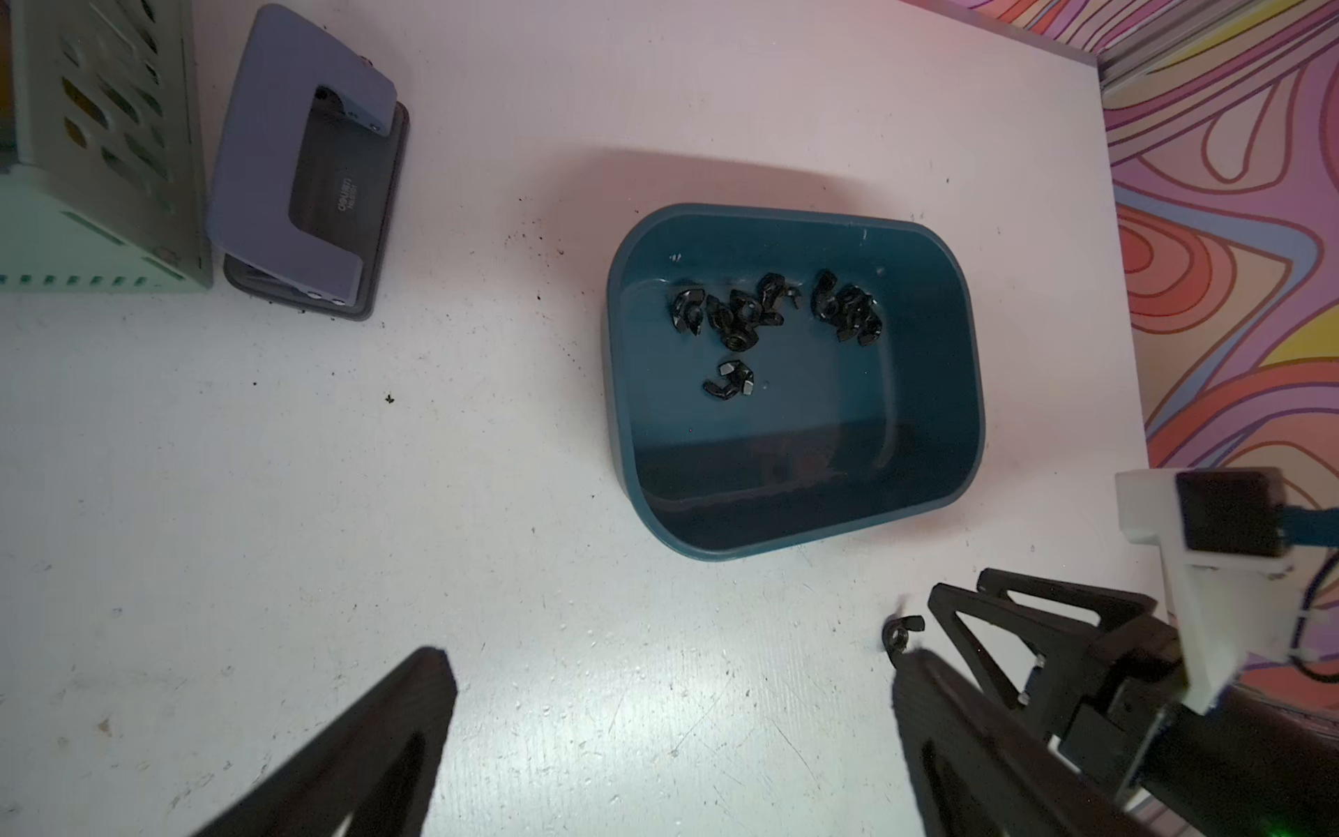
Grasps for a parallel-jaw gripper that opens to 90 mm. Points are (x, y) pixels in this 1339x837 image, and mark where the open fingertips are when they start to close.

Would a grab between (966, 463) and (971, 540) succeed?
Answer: No

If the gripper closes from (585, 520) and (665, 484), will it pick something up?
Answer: Yes

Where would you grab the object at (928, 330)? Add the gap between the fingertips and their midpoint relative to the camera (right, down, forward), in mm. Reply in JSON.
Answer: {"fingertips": [[786, 204], [810, 343]], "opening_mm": 82, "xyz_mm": [79, -80, 289]}

